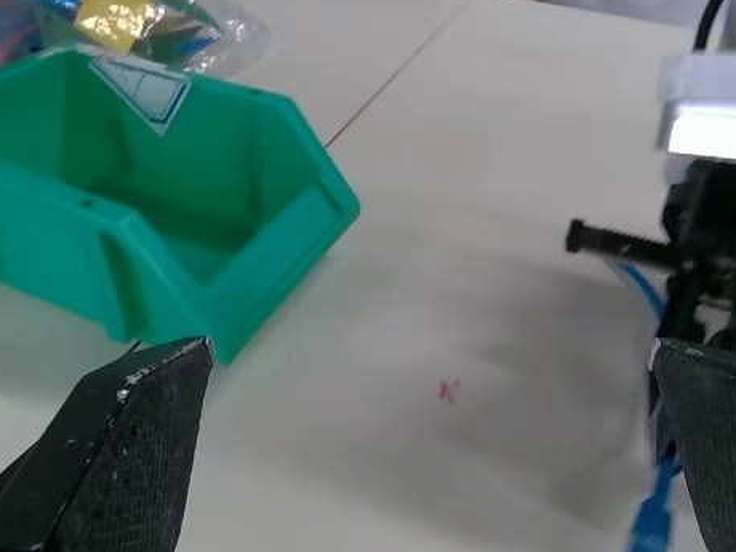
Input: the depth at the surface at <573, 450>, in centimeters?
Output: Maybe 23.7 cm.
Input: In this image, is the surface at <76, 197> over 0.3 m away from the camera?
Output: No.
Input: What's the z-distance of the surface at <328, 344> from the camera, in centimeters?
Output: It's about 27.6 cm away.
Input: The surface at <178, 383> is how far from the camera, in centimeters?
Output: It's about 8.5 cm away.
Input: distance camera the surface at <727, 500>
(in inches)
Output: I'd say 3.1 in.
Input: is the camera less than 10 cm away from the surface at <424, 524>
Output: No.
